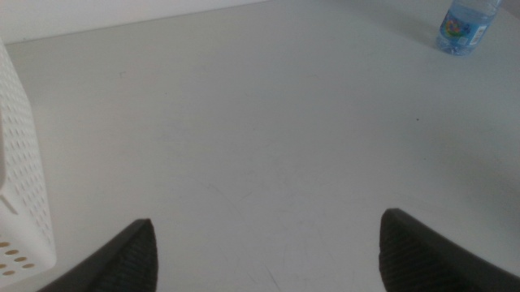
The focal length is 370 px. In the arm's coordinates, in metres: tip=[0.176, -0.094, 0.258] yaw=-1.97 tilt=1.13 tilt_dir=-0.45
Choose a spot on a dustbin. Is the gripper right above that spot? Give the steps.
Dustbin: at (20, 178)
Going straight down, the gripper lands: below the picture
Gap right in the picture ≈ -0.190 m
Gap up in the picture ≈ 0.135 m
Picture right, in the arm's axes = (cos(yaw), sin(yaw)) = (cos(-1.97), sin(-1.97)) = (-0.389, -0.921)
Picture up, in the arm's axes = (-sin(yaw), cos(yaw)) = (0.921, -0.389)
Move = gap right × picture right + gap up × picture up = -0.190 × (-0.389, -0.921) + 0.135 × (0.921, -0.389) = (0.198, 0.122) m
Target = tip + move = (0.176, -0.094) + (0.198, 0.122) = (0.374, 0.028) m
Length of the move = √(0.198² + 0.122²) = 0.233 m
Lined up (within 0.02 m)? 0.233 ≥ 0.02, so no
